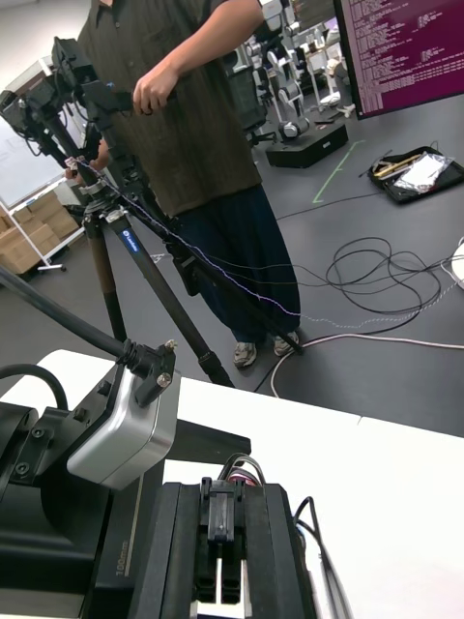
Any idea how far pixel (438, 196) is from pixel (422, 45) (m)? 1.34 m
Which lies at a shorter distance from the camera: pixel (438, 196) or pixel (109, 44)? pixel (109, 44)
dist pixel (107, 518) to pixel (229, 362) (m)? 1.76 m
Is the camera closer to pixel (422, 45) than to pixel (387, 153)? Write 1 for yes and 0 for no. 1
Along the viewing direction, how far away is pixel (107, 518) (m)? 0.17 m
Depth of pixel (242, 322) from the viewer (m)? 1.72 m
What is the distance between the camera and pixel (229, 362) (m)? 1.92 m
